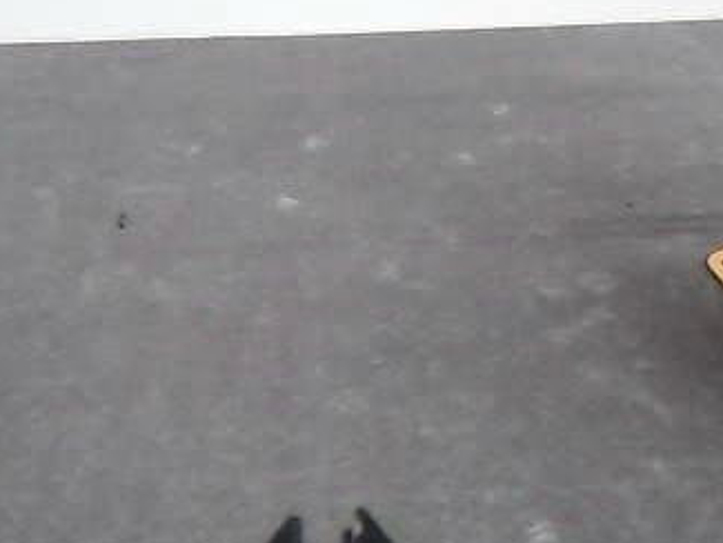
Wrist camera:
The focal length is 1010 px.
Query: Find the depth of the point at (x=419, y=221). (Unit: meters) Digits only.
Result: 0.465
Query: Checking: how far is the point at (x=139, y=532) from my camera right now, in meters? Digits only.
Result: 0.289
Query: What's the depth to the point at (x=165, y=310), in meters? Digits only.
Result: 0.396
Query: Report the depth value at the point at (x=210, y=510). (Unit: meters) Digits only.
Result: 0.298
